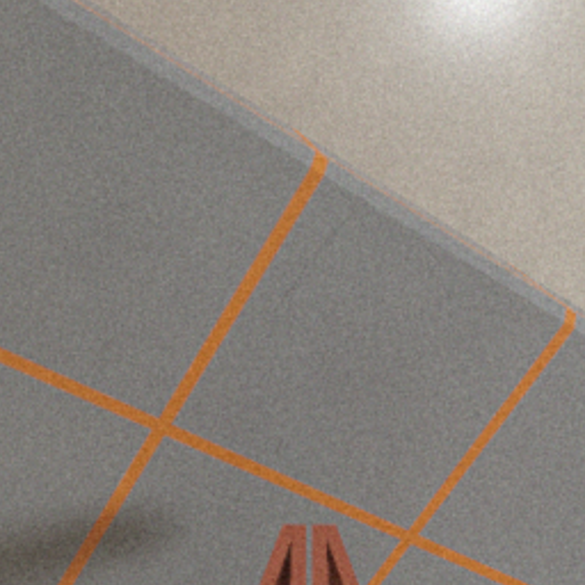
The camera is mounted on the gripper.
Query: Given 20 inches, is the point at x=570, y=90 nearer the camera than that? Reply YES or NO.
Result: NO
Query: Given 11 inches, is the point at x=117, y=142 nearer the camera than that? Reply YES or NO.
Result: YES
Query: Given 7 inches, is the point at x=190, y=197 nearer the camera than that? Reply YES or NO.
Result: YES
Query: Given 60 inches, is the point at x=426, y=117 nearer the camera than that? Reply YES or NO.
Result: YES
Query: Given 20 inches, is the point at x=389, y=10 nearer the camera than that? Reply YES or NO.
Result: NO
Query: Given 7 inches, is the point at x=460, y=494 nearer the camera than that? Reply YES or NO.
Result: YES
